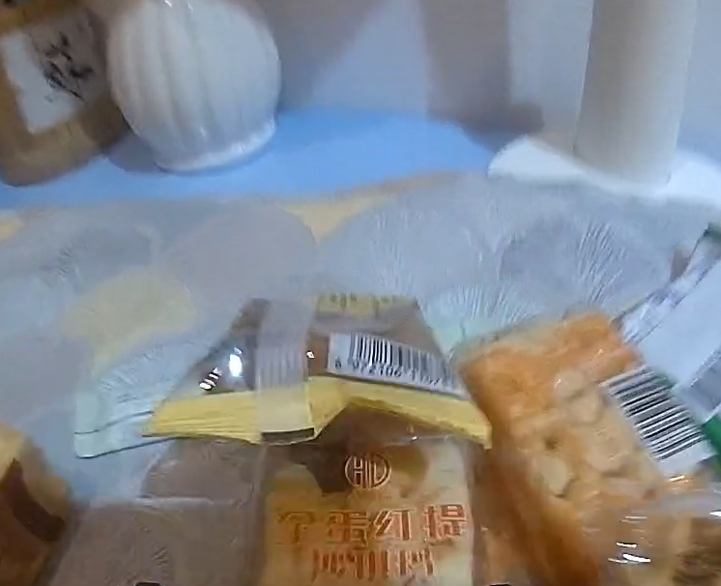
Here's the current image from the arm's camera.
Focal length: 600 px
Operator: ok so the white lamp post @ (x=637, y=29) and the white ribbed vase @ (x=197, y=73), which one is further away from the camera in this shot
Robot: The white ribbed vase
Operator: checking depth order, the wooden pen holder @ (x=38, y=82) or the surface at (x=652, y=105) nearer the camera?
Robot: The surface at (x=652, y=105)
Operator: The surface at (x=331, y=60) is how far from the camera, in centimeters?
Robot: 35.0 cm
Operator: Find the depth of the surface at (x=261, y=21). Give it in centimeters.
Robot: 29.6 cm
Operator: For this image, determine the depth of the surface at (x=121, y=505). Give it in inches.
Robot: 6.1 in
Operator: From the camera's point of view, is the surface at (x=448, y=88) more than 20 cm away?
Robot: Yes
